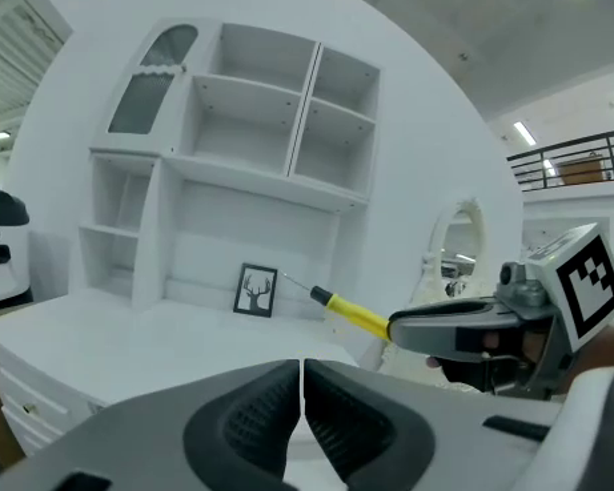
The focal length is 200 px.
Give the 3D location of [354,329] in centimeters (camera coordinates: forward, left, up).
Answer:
(97.8, -25.2, -43.4)

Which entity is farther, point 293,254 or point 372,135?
point 293,254

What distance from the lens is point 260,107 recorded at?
2.395 ft

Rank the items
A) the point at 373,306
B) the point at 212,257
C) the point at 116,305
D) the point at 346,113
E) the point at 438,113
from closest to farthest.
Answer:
the point at 116,305 < the point at 346,113 < the point at 212,257 < the point at 373,306 < the point at 438,113

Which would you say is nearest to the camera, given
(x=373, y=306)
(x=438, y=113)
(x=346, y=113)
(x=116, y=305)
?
(x=116, y=305)

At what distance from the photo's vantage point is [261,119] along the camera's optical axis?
0.812 m

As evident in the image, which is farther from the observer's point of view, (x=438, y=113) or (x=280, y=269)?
(x=438, y=113)

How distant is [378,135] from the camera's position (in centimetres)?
72.4

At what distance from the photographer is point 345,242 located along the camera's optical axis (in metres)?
0.835

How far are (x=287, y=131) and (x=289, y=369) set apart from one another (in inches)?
39.03

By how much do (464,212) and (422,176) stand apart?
43.4cm

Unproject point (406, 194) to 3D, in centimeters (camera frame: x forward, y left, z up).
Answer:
(104.9, -55.2, 28.6)

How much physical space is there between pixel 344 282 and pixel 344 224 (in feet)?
0.855

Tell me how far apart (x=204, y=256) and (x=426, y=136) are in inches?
55.79

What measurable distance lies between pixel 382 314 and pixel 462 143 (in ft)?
4.383

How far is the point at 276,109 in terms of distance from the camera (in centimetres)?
73.6

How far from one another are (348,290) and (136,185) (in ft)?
3.284

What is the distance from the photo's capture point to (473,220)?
121.0 cm

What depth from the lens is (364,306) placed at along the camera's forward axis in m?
0.989

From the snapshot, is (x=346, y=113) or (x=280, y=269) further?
(x=280, y=269)

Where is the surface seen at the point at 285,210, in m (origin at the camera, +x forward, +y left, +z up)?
(0.890, 0.094, 0.155)

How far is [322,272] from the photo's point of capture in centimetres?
92.9

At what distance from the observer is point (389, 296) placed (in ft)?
3.378
